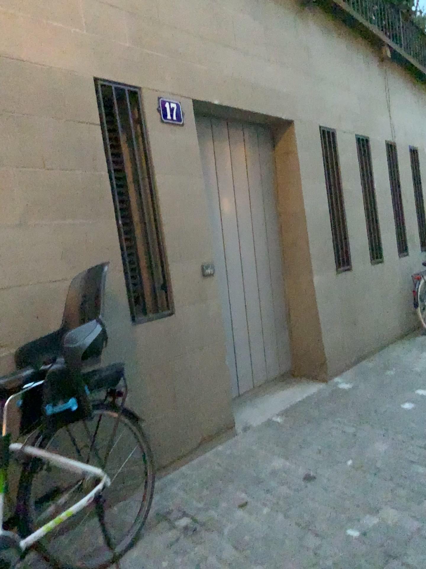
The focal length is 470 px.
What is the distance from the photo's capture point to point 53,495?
1977 mm

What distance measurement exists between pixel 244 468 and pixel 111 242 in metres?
1.55

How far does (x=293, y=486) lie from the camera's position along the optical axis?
101 inches

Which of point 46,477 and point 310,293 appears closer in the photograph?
point 46,477

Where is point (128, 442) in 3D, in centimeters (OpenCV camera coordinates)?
(-41, 80, 230)

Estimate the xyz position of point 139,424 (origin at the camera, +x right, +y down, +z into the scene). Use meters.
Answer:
(-0.42, 0.84, 2.72)

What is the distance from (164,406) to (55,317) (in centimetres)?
92

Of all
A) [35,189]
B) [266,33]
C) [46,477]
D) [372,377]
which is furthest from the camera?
[372,377]

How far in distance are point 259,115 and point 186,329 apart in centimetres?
198

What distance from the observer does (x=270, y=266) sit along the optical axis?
4340 millimetres

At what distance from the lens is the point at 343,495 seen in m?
2.45

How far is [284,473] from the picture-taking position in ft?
8.95

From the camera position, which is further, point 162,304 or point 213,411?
point 213,411

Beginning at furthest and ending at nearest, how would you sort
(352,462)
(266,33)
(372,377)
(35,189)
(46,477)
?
(372,377)
(266,33)
(352,462)
(35,189)
(46,477)

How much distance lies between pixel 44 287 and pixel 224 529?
57.4 inches

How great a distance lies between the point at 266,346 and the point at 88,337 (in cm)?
248

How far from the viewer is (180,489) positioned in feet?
8.65

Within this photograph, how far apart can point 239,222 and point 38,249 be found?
2.03 meters

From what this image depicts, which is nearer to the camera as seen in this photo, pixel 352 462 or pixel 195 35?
pixel 352 462

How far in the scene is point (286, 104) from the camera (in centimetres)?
418

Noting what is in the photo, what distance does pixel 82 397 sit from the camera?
2025 millimetres

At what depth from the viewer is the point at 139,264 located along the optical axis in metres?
2.96

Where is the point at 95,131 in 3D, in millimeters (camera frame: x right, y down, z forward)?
(-651, -820, 2631)
